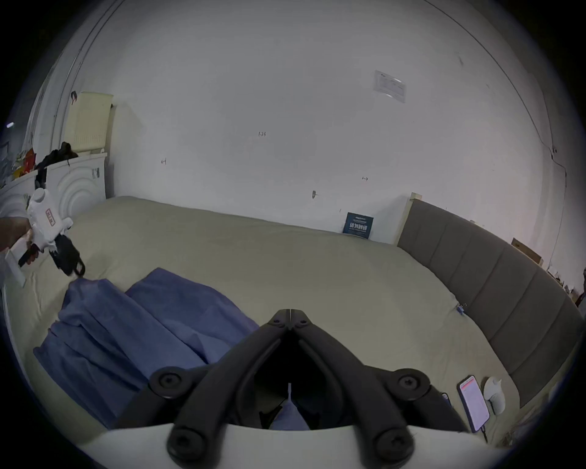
1. Range to the spot at pixel x=180, y=349?
21 cm
2. What is the depth separation between the spot at pixel x=179, y=304 and the spot at pixel x=381, y=239, the farther of the two?
75 cm
3. From the spot at pixel x=373, y=322, how far is the spot at pixel x=160, y=205?
121 cm
4. Taking depth into account, what's the distance between the spot at pixel x=328, y=319 and the spot at pixel x=400, y=289?
31 cm
5. Is the distance from the camera to the spot at pixel x=160, y=205 smaller than the distance from the camera to the spot at pixel x=373, y=322? (yes/no)
no
